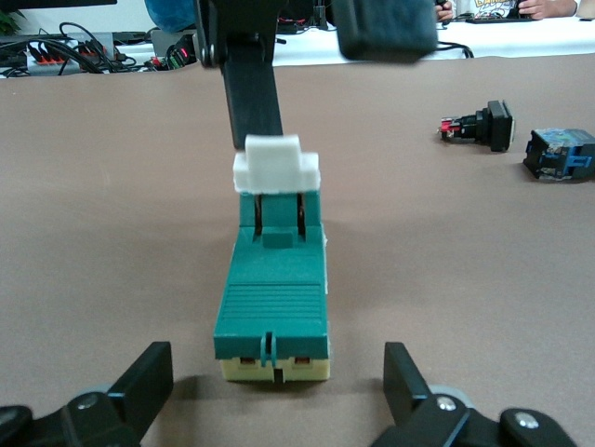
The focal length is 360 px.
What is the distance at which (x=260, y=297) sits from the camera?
14.6cm

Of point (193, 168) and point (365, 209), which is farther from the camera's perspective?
point (193, 168)

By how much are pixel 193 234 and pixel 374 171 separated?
0.157 metres

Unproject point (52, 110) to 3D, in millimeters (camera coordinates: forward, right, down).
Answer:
(477, -331, -156)

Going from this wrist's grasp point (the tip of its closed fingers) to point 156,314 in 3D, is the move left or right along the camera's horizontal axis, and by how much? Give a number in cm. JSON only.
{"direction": "left", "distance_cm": 6.1}

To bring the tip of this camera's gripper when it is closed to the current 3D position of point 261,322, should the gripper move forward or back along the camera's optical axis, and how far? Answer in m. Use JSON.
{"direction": "back", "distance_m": 0.028}

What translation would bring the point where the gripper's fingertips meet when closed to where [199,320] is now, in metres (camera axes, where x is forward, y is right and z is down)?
(0.010, -0.039, -0.017)

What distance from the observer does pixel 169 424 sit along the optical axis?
0.134m

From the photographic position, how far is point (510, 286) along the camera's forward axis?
0.617ft

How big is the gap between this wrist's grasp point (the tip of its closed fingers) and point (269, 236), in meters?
0.059

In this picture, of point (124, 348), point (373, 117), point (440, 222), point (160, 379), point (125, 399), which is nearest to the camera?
point (125, 399)

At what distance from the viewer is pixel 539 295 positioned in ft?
0.597

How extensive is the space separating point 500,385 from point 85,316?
0.192 metres

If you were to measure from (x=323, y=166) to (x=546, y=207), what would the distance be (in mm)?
170

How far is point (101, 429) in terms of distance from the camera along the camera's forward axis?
3.65 inches

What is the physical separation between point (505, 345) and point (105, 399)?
15.8 cm

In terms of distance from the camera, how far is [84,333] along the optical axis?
16.9 centimetres

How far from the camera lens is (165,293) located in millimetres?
190

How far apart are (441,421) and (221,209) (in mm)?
199

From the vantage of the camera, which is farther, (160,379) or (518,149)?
(518,149)

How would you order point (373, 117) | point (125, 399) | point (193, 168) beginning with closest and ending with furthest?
point (125, 399)
point (193, 168)
point (373, 117)

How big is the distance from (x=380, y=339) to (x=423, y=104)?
37.1 cm

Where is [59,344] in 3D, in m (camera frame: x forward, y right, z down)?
(0.165, -0.111, 0.054)

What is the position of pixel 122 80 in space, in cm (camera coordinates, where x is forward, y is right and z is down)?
(60.6, -30.2, -24.9)

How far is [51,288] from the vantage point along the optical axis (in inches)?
7.71

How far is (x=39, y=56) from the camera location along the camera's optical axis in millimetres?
683

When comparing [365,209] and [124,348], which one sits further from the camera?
[365,209]
